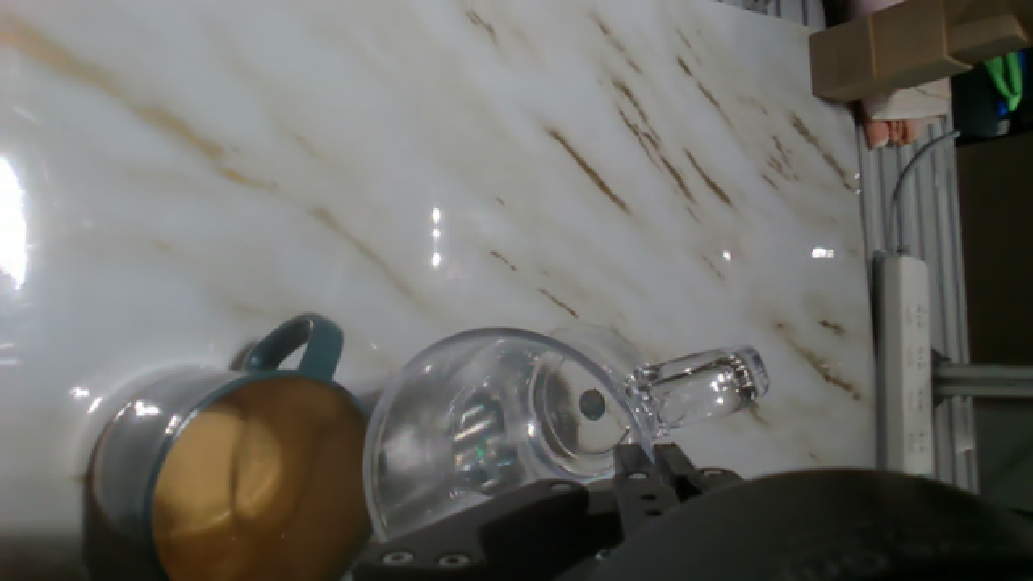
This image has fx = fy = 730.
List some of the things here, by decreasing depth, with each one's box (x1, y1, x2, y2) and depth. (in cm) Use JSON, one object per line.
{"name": "white power strip", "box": [876, 257, 935, 478], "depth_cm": 71.9}
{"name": "brown cardboard box", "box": [810, 0, 972, 102], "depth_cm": 63.7}
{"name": "teal mug", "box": [89, 315, 370, 581], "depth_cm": 26.2}

